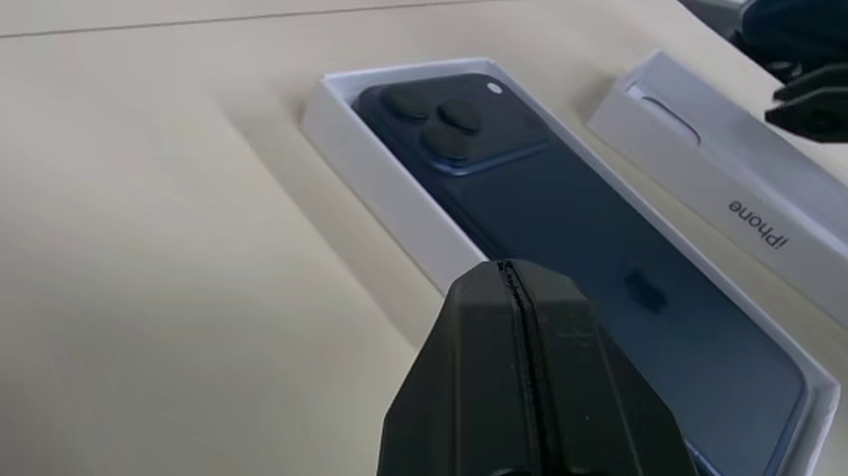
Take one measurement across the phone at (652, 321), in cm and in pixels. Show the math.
Real size ≈ 15.6 cm
Edge pixels: (424, 80), (782, 459)
Size in the image = √((782 - 424)² + (459 - 80)²) = 521 px
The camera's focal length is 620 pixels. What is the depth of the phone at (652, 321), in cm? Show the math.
Depth = focal length × real size / size in the image = 620 × 15.6 / 521 = 18.6 cm
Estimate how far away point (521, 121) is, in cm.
22.5
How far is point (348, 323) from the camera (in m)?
0.15
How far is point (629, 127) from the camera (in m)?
0.29
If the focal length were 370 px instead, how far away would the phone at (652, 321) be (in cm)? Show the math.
Depth = focal length × real size / size in the image = 370 × 15.6 / 521 = 11.1 cm
